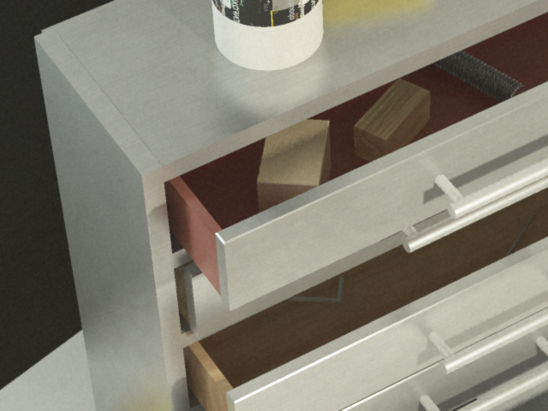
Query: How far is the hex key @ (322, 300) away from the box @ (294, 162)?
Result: About 0.7 ft
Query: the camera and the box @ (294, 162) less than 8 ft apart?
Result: Yes
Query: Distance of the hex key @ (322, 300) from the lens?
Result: About 5.5 ft
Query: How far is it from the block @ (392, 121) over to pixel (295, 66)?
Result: About 0.3 ft
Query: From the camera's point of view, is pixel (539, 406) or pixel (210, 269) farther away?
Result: Pixel (539, 406)
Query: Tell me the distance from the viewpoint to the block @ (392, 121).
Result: About 5.0 ft
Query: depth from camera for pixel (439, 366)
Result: About 5.5 ft
